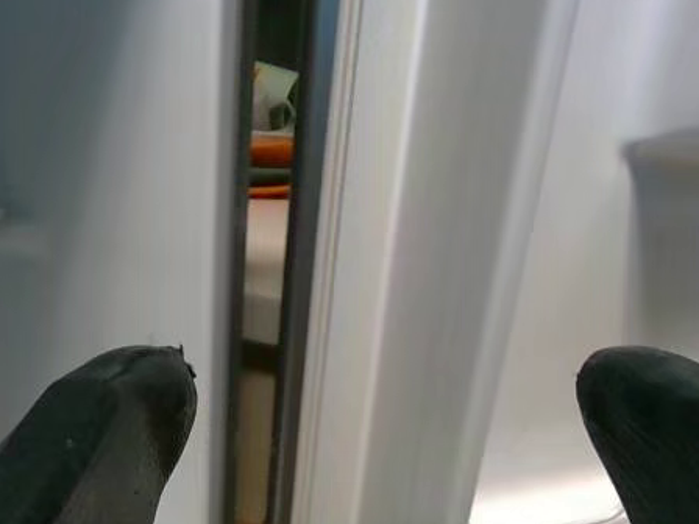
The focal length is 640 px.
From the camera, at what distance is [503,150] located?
0.822 ft

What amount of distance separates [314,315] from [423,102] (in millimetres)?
109

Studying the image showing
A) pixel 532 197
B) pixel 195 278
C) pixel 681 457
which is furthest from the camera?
pixel 195 278

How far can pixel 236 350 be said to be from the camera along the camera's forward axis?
31.6 cm

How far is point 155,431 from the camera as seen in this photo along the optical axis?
0.085m

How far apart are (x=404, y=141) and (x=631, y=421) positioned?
21.3cm

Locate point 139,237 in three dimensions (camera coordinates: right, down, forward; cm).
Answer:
(-10.1, -1.1, 30.6)

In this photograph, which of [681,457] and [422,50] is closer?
[681,457]

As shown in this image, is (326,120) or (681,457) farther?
(326,120)

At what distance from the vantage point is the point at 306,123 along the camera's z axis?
28.8cm

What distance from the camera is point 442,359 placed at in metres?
0.277

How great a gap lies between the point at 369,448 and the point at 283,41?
0.640ft

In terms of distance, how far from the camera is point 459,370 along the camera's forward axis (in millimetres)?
270

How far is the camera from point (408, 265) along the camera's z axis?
290 millimetres

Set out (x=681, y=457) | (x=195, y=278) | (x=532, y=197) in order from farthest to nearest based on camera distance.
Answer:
(x=195, y=278), (x=532, y=197), (x=681, y=457)

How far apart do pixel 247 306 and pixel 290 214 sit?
2.16 inches

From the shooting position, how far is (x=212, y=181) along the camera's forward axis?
29.6 cm

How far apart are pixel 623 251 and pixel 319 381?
0.189 m

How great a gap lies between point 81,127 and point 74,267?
6.8 cm

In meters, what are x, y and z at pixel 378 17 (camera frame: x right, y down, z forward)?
(0.012, -0.103, 0.277)

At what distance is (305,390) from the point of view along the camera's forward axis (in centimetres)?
31.1

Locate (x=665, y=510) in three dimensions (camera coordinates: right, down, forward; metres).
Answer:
(0.039, 0.031, 0.078)
